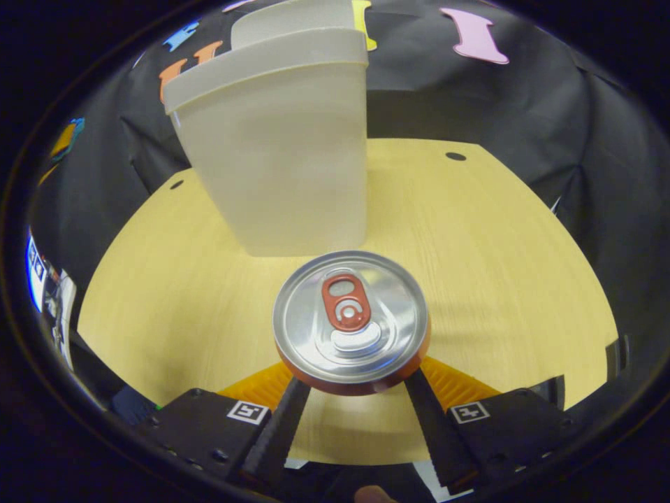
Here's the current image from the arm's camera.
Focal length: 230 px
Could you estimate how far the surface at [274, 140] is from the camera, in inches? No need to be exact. 6 inches.
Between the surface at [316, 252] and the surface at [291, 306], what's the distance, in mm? 187 millimeters.
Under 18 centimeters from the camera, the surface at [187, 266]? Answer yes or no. No.
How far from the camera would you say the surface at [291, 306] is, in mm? 100 millimeters.
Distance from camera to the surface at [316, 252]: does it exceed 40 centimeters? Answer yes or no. No.
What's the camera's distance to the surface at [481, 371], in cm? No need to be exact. 15 centimeters.
